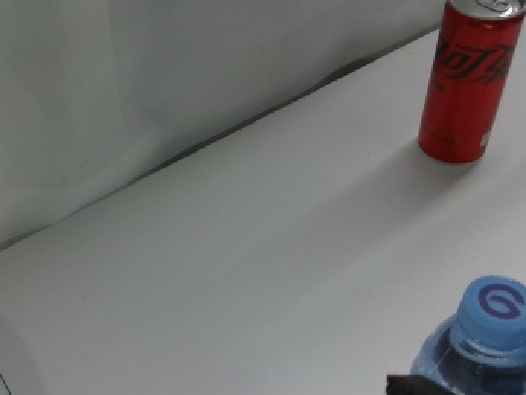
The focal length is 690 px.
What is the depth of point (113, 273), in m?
0.527
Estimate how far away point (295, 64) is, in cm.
63.7
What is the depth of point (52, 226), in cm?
56.8
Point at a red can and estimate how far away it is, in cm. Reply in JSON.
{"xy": [484, 19], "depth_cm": 47.4}
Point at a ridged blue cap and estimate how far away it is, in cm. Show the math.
Location: (500, 308)
Edge pixels: (487, 345), (509, 279)
Size in the image = √((509 − 487)² + (345 − 279)²) = 70 px
Real size ≈ 3.0 cm
Distance = focal length × real size / size in the image = 690 × 3.0 / 70 = 29.6 cm
